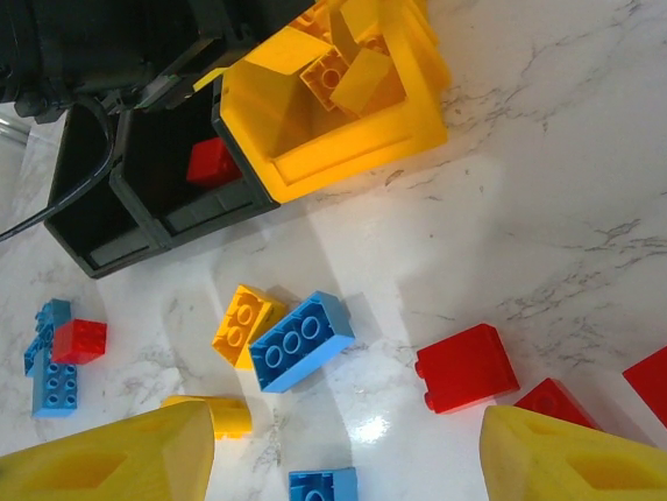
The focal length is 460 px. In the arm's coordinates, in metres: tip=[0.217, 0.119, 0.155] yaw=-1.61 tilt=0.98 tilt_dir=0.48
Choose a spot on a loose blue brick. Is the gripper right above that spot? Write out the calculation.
Loose blue brick: pixel (300, 340)
Spot straight below the gripper: (541, 430)
Offset right in the picture ≈ -0.122 m
Offset up in the picture ≈ 0.048 m
Picture right, in the arm's axes = (cos(yaw), sin(yaw)) = (cos(-1.61), sin(-1.61)) = (-0.039, -0.999)
Picture up, in the arm's axes = (-sin(yaw), cos(yaw)) = (0.999, -0.039)
Move = offset right * picture right + offset up * picture up = -0.122 * (-0.039, -0.999) + 0.048 * (0.999, -0.039) = (0.053, 0.120) m
Goal = tip + move = (0.217, 0.119) + (0.053, 0.120) = (0.270, 0.239) m
Length of the move = sqrt(0.053^2 + 0.120^2) = 0.131 m
Lined up (within 0.02 m)? 0.131 >= 0.02, so no
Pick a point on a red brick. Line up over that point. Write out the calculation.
Red brick: pixel (211, 161)
Spot straight below the gripper: (541, 430)
Offset right in the picture ≈ -0.206 m
Offset up in the picture ≈ 0.192 m
Picture right, in the arm's axes = (cos(yaw), sin(yaw)) = (cos(-1.61), sin(-1.61)) = (-0.039, -0.999)
Picture up, in the arm's axes = (-sin(yaw), cos(yaw)) = (0.999, -0.039)
Move = offset right * picture right + offset up * picture up = -0.206 * (-0.039, -0.999) + 0.192 * (0.999, -0.039) = (0.200, 0.198) m
Goal = tip + move = (0.217, 0.119) + (0.200, 0.198) = (0.417, 0.317) m
Length of the move = sqrt(0.200^2 + 0.198^2) = 0.281 m
Lined up already (within 0.02 m)? 0.281 >= 0.02, so no
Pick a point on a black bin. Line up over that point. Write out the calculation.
Black bin: pixel (125, 246)
Spot straight below the gripper: (541, 430)
Offset right in the picture ≈ -0.311 m
Offset up in the picture ≈ 0.145 m
Picture right, in the arm's axes = (cos(yaw), sin(yaw)) = (cos(-1.61), sin(-1.61)) = (-0.039, -0.999)
Picture up, in the arm's axes = (-sin(yaw), cos(yaw)) = (0.999, -0.039)
Move = offset right * picture right + offset up * picture up = -0.311 * (-0.039, -0.999) + 0.145 * (0.999, -0.039) = (0.157, 0.305) m
Goal = tip + move = (0.217, 0.119) + (0.157, 0.305) = (0.374, 0.424) m
Length of the move = sqrt(0.157^2 + 0.305^2) = 0.343 m
Lined up already (within 0.02 m)? 0.343 >= 0.02, so no
